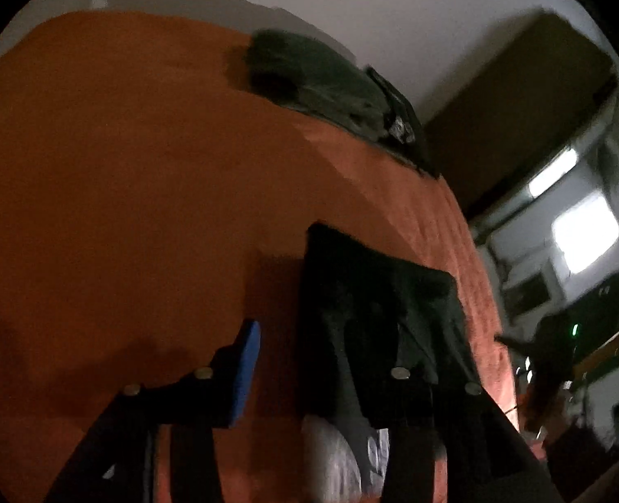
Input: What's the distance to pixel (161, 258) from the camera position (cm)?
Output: 16.1 centimeters
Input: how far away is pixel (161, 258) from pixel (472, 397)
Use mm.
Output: 201 millimeters
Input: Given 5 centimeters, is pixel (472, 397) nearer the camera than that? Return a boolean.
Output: false
